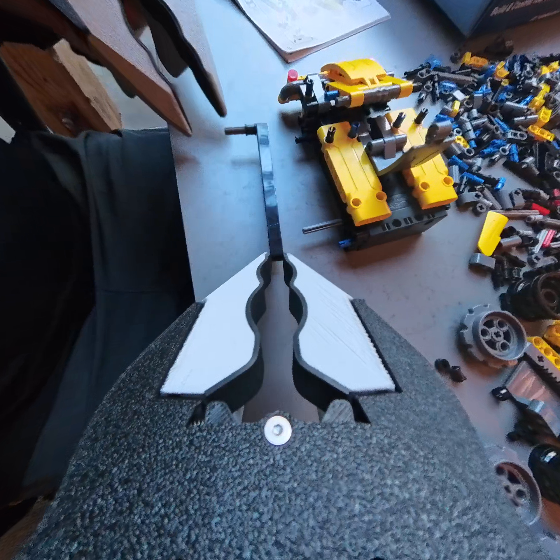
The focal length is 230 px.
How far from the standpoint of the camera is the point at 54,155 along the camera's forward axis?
26.2cm

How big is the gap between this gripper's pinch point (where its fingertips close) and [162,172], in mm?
226

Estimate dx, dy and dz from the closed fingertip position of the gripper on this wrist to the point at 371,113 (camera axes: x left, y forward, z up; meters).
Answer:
(-0.068, 0.020, 0.108)

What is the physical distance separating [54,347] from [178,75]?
252 mm

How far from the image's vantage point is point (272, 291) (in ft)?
0.52

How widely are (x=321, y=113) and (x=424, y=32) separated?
181mm

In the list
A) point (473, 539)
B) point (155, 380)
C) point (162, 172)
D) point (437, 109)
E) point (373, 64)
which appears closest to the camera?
point (473, 539)

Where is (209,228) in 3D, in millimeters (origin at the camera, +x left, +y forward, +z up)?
(50, 167, 36)

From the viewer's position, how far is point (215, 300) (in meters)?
0.10

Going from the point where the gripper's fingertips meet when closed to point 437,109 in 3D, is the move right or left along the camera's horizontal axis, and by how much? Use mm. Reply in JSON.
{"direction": "right", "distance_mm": 140}

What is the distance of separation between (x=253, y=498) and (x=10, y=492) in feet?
1.04

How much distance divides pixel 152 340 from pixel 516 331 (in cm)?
29.3

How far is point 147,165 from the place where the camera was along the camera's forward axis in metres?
0.28

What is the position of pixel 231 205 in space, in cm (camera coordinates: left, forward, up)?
(3.6, 17.3, 5.5)

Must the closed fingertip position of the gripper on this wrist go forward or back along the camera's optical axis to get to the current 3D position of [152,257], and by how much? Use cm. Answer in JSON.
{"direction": "forward", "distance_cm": 10.4}

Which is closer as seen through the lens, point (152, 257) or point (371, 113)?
point (371, 113)

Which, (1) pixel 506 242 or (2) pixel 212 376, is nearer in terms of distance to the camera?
(2) pixel 212 376

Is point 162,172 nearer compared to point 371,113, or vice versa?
point 371,113

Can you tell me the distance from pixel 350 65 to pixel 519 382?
0.755 feet

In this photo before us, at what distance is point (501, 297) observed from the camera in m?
0.17

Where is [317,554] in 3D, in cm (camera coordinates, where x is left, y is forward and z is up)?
(-0.6, 3.7, -4.3)

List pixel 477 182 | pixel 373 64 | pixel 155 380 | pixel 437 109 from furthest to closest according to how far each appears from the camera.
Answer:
pixel 437 109 > pixel 477 182 > pixel 373 64 > pixel 155 380

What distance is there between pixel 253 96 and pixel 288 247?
0.14 meters

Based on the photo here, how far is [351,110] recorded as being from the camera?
0.565 feet

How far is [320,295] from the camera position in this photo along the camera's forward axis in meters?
0.10

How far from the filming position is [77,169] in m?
0.27

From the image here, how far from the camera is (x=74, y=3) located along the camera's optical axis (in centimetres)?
12.3
